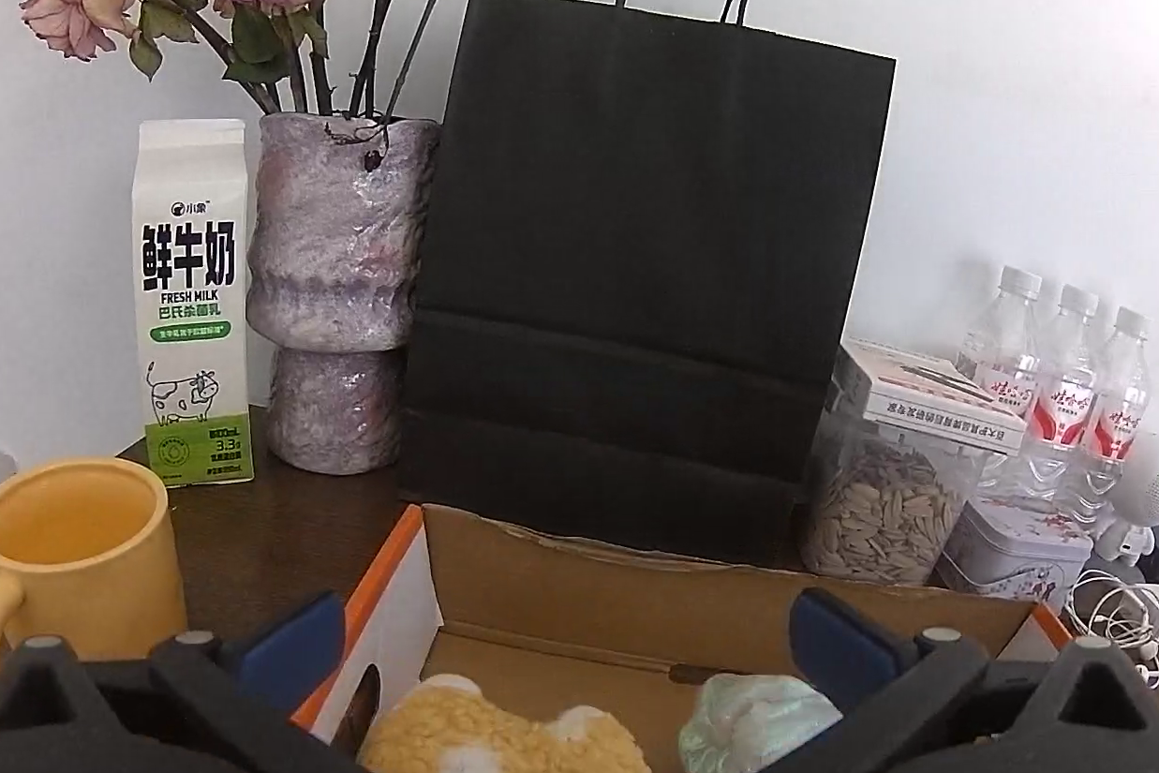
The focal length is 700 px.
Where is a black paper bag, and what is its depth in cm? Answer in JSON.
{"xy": [643, 238], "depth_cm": 38.9}
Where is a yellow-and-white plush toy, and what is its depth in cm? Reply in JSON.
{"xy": [444, 733], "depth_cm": 20.7}
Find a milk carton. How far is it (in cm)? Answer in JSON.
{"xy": [189, 192], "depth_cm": 34.9}
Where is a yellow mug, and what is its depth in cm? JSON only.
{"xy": [75, 542], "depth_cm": 27.4}
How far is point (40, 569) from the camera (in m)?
0.21
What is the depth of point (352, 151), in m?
0.38
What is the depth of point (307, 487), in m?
0.45
